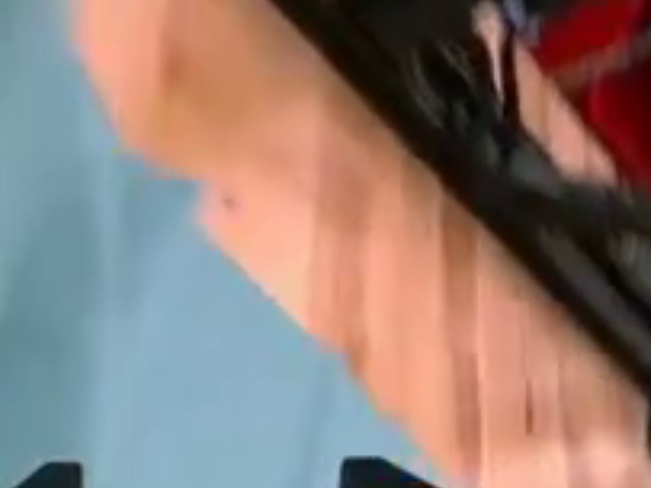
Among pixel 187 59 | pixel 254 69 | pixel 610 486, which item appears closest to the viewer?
pixel 187 59

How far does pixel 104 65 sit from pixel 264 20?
10.9 cm

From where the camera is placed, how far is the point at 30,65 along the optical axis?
0.992 feet

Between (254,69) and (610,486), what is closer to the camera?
(254,69)

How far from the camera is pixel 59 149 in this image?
30.1 centimetres

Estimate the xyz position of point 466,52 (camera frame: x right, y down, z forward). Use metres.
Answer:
(0.064, -0.091, 0.530)

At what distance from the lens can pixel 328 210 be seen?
0.421 metres

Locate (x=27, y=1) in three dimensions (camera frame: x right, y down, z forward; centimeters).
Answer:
(-9.1, -7.4, 31.1)

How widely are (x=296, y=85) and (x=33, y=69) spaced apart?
149 mm

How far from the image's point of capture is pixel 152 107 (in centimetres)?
34.6

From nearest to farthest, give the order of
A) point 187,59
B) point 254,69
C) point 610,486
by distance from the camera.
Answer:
1. point 187,59
2. point 254,69
3. point 610,486

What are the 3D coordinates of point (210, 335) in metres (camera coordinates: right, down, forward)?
(-0.038, 0.030, 0.334)

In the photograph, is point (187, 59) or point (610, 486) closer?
point (187, 59)

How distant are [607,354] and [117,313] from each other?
0.404m

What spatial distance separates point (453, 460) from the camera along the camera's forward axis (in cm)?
44.2

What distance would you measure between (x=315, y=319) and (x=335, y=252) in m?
0.037

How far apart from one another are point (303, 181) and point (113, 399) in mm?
151

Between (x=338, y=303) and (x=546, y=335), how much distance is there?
7.78 inches

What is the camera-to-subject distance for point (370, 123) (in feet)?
1.563

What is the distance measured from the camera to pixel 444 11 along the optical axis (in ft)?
1.503

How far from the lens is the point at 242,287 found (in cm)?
35.6

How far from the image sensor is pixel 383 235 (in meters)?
0.452
